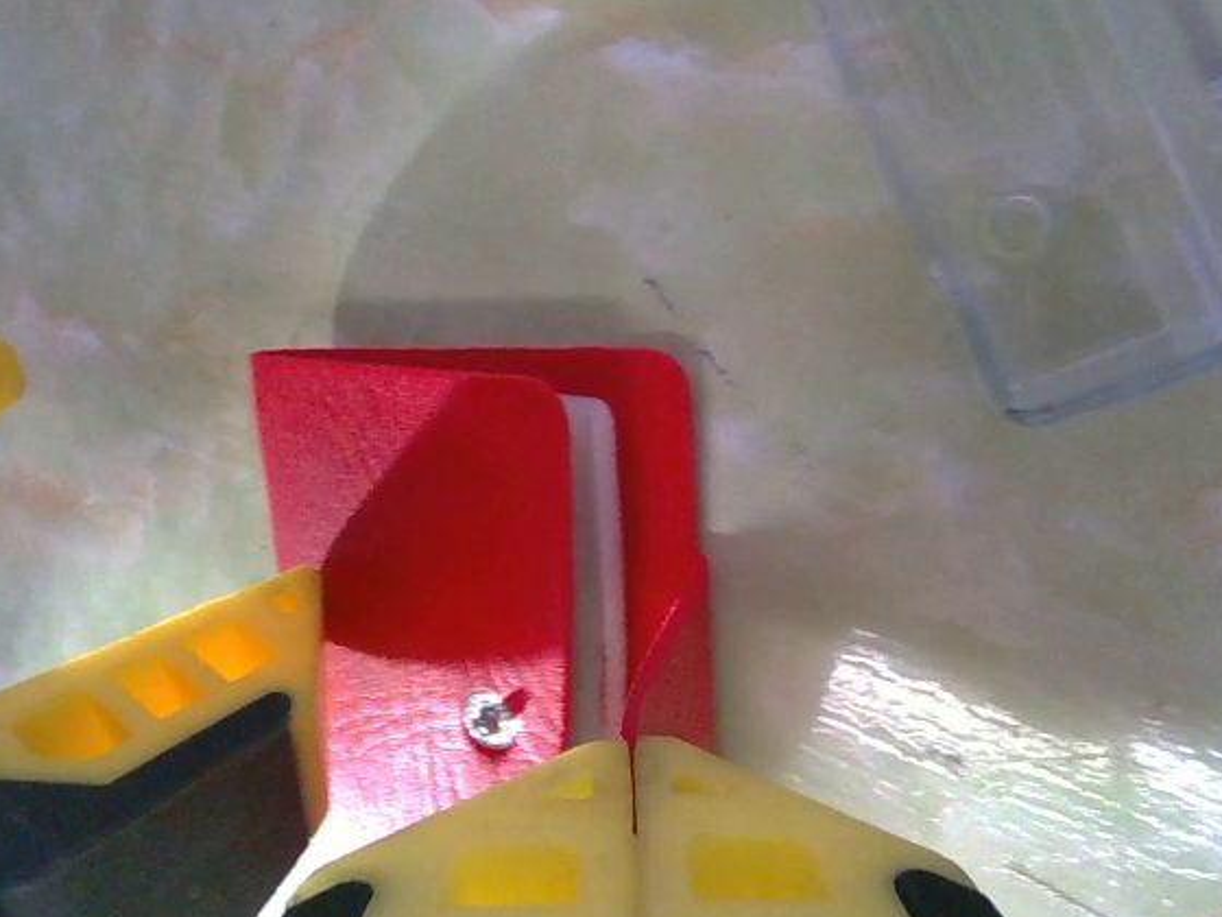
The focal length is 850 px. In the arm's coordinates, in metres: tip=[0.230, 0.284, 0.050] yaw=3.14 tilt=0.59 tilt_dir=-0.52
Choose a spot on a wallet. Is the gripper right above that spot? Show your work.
Wallet: pixel (437, 505)
Going straight down, the gripper lands at: (760, 661)
Gap right in the image: about -0.046 m
Gap up in the image: about 0.023 m
Image right, in the arm's axes = (cos(yaw), sin(yaw)) = (cos(3.14), sin(3.14)) = (-1.000, 0.002)
Image up, in the arm's axes = (-sin(yaw), cos(yaw)) = (-0.002, -1.000)
Move = gap right * image right + gap up * image up = -0.046 * (-1.000, 0.002) + 0.023 * (-0.002, -1.000) = (0.046, -0.023) m
New position = tip + move = (0.230, 0.284) + (0.046, -0.023) = (0.276, 0.261) m
Distance to move = sqrt(0.046^2 + (-0.023)^2) = 0.051 m
Lined up (within 0.02 m)? 0.051 >= 0.02, so no
